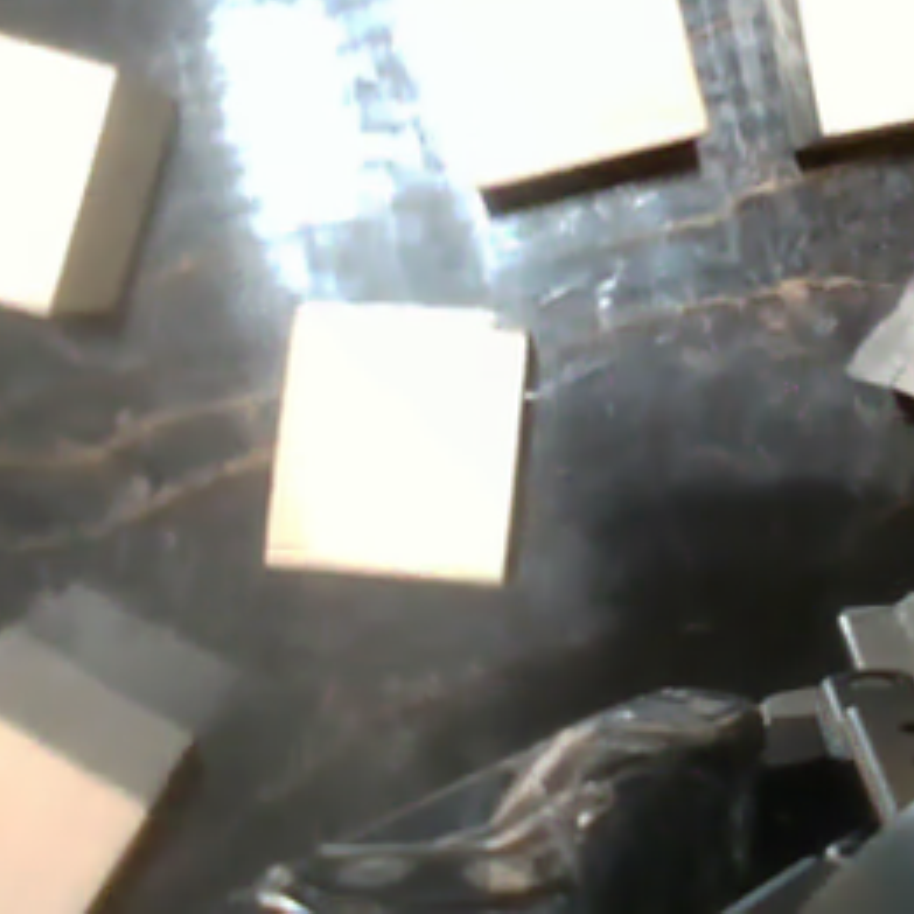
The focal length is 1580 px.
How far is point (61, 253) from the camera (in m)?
0.310
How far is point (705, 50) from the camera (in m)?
0.369
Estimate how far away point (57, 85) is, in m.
0.309
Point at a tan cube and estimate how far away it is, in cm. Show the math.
Position in the image: (407, 372)
Opposite edges: (385, 572), (409, 307)
Size in pixels = √((409 - 385)² + (572 - 307)²) = 266 px
Real size ≈ 5.3 cm
Depth = focal length · real size / size in pixels = 1580 · 5.3 / 266 = 31.5 cm
